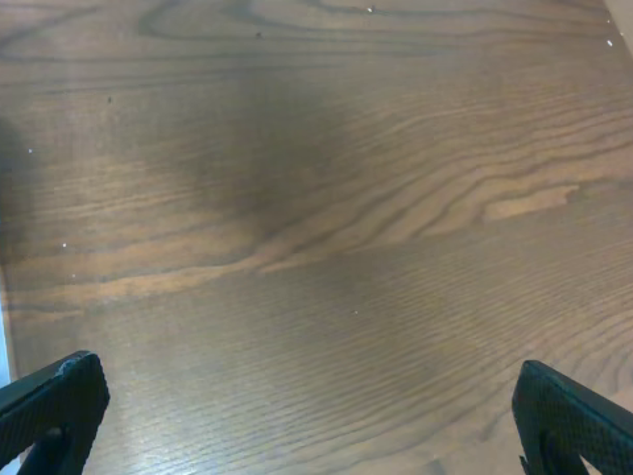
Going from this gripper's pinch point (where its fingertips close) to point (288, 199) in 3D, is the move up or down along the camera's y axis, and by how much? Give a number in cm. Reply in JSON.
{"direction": "up", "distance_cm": 6.8}

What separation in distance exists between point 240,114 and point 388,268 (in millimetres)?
196

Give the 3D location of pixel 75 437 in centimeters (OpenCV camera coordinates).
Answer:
(-4.8, 4.0, 8.4)

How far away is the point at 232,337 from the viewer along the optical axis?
0.340m

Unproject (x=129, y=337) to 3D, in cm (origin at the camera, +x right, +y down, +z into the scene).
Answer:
(-14.4, 7.7, 32.5)

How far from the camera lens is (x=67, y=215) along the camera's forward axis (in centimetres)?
34.0

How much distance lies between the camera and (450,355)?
372mm

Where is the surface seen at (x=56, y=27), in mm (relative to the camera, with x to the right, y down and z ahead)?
(-241, -195, 384)

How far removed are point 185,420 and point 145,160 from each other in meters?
0.216

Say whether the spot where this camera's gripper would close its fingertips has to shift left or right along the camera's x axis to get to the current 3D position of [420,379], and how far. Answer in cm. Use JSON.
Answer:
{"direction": "right", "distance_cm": 9.0}

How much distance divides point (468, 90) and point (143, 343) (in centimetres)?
40.2

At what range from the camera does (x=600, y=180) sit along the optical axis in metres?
0.459

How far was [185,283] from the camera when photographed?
34.4cm

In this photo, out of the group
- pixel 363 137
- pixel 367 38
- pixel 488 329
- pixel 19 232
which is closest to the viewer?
pixel 19 232

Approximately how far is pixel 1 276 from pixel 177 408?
16.9cm

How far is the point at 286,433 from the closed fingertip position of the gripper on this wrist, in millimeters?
262

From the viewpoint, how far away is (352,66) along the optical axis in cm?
43.7

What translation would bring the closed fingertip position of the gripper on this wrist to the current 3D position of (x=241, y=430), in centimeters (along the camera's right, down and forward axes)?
(-5.4, 11.2, 22.8)

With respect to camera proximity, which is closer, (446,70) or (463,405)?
(463,405)

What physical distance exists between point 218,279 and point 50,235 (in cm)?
13.7

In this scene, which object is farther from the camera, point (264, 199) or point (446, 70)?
point (446, 70)

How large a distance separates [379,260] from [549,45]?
1.132ft

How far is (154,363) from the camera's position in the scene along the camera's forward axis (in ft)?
1.061

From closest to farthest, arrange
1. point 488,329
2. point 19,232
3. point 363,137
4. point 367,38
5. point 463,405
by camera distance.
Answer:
point 19,232 < point 463,405 < point 488,329 < point 363,137 < point 367,38

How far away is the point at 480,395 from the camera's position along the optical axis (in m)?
0.368

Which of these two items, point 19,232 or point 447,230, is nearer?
point 19,232

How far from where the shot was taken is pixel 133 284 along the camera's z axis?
1.103 feet
